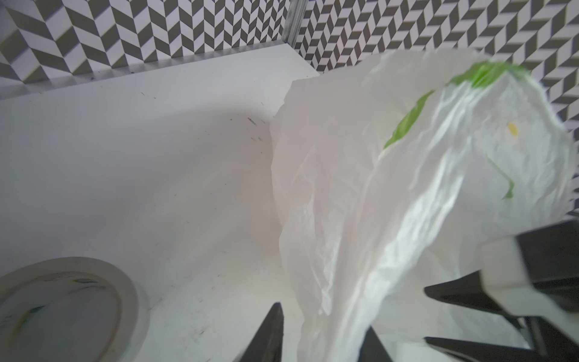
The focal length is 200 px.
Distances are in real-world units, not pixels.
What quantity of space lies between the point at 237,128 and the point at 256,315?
0.28 m

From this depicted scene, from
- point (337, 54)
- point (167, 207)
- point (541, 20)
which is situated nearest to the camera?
point (167, 207)

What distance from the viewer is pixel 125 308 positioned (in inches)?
6.44

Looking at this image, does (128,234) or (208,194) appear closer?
(128,234)

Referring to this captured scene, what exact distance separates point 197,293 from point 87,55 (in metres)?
0.35

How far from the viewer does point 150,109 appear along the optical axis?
309 millimetres

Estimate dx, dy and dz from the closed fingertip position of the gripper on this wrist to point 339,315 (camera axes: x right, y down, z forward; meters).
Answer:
(0.012, -0.010, -0.020)

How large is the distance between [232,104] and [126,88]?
6.16 inches

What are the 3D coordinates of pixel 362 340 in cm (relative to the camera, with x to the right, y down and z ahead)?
(1.8, 4.6, 6.9)

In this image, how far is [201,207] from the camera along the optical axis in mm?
274

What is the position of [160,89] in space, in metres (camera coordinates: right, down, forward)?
(-0.244, -0.166, 0.333)

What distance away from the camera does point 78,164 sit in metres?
0.24

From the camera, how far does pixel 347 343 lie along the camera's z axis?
0.229ft

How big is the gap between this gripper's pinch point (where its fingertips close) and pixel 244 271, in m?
0.19

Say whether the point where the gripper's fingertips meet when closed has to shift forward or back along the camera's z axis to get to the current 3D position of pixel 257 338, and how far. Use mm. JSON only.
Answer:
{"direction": "back", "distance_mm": 26}

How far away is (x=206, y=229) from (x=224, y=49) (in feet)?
1.31

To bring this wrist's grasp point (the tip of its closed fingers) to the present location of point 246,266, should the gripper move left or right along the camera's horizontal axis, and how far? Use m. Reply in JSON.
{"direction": "left", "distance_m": 0.079}

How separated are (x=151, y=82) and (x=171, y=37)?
0.296ft

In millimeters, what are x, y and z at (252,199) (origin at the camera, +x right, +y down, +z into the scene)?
(-86, 6, 312)

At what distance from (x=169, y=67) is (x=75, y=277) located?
0.34 metres

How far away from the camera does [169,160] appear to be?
0.28 meters

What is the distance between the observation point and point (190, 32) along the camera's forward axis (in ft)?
1.22

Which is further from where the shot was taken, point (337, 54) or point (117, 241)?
point (337, 54)

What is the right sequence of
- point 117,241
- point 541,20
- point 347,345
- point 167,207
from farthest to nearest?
point 541,20
point 167,207
point 117,241
point 347,345

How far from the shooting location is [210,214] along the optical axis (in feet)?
0.90

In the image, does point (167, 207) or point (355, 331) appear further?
point (167, 207)

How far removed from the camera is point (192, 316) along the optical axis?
217 millimetres
